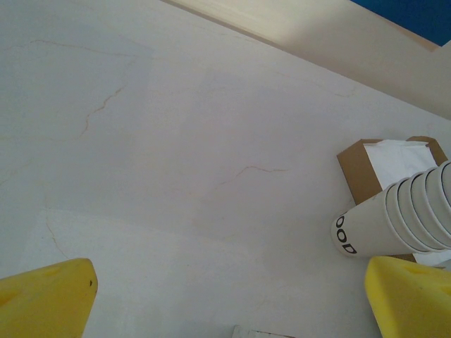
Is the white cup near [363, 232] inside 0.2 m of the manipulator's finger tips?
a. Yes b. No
b
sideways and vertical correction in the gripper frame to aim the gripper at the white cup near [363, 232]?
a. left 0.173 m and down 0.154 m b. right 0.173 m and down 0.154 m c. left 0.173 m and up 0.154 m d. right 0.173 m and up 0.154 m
b
